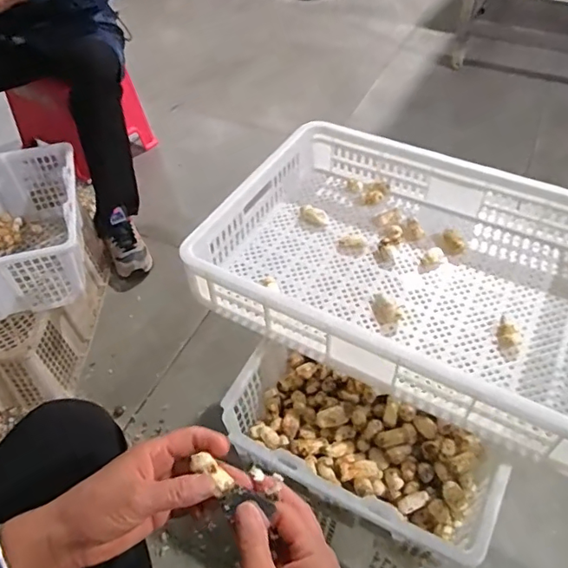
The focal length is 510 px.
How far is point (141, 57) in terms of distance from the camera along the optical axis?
208.6 cm

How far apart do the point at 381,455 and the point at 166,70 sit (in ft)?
6.17

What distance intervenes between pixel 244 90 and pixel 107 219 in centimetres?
106.5

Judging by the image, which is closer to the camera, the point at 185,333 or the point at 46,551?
the point at 46,551

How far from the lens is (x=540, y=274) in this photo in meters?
0.81

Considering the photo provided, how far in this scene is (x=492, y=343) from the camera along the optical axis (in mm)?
724

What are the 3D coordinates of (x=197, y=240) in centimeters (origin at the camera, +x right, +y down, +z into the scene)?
(-12.6, -6.4, 74.0)

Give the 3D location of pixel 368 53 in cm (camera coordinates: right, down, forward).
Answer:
(35.9, -97.5, 212.8)

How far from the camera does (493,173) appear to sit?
84.2 cm

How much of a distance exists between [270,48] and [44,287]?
5.378 feet

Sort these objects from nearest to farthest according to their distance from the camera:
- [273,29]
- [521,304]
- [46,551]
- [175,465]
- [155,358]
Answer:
[46,551]
[175,465]
[521,304]
[155,358]
[273,29]

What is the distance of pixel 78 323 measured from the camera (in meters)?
1.12

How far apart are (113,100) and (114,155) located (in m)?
0.13

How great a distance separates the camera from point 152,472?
39.0cm

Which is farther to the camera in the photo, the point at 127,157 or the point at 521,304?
the point at 127,157

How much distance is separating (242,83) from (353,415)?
1726mm

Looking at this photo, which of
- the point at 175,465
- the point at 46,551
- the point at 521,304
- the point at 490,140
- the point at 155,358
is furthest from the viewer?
the point at 490,140

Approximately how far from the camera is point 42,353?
99.6 centimetres

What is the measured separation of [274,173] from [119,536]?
24.98 inches

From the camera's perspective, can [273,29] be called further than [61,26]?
Yes

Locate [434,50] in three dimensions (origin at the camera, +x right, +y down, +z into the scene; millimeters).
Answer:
(638, -993, 2141)

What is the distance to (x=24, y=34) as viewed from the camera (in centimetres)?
120.7

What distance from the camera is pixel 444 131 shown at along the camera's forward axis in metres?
1.76
